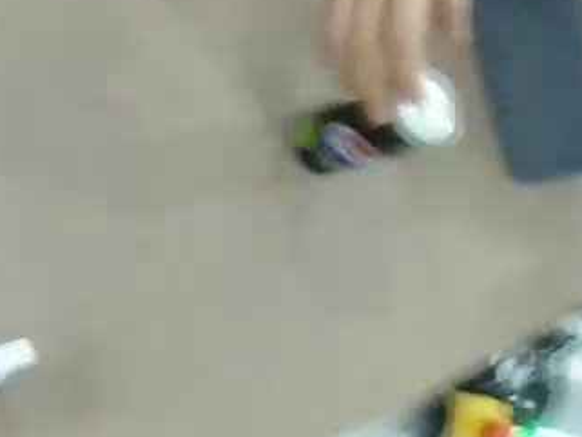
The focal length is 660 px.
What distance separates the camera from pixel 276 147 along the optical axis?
0.540m

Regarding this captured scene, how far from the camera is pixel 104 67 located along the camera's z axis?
0.471m

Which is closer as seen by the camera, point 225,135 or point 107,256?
point 107,256

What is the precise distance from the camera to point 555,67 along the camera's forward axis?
1.889 feet

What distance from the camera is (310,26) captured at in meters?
0.569

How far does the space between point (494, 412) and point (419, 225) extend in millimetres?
298

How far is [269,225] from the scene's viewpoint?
530 millimetres

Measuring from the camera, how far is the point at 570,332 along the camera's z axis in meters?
0.908

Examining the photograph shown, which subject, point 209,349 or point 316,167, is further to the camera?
point 316,167

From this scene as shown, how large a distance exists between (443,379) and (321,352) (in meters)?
0.147

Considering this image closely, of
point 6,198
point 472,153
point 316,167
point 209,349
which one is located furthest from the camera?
point 472,153

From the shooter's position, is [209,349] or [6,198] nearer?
[6,198]

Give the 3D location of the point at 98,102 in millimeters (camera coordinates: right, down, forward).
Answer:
(-140, -87, 467)

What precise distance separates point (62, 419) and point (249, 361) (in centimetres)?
15.4

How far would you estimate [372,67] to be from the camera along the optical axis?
0.442m

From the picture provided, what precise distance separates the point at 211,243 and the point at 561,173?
349mm

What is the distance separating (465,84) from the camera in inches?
25.94

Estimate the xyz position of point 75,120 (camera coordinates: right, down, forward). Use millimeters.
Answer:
(-155, -73, 457)

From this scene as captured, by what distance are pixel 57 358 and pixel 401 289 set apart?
312mm

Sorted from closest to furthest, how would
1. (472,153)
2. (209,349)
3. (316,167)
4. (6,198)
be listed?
(6,198) < (209,349) < (316,167) < (472,153)

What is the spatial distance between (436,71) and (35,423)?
0.488 metres

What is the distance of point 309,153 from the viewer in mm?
538

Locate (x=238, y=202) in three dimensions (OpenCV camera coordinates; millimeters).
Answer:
(-41, -13, 517)
